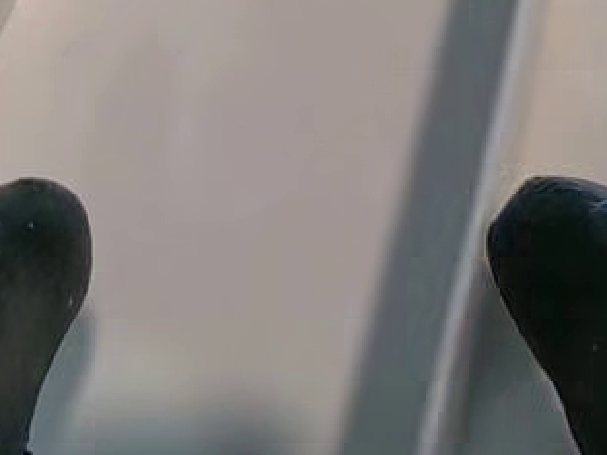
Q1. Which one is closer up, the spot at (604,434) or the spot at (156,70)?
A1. the spot at (604,434)

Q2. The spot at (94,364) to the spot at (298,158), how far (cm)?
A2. roughly 4.8 centimeters

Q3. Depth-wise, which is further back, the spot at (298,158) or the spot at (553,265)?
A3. the spot at (298,158)

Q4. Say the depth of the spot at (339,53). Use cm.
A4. roughly 14.4 centimeters

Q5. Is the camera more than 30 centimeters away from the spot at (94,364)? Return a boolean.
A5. false

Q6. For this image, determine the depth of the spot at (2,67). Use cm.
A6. roughly 16.9 centimeters

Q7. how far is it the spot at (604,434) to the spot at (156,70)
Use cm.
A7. roughly 10.7 centimeters

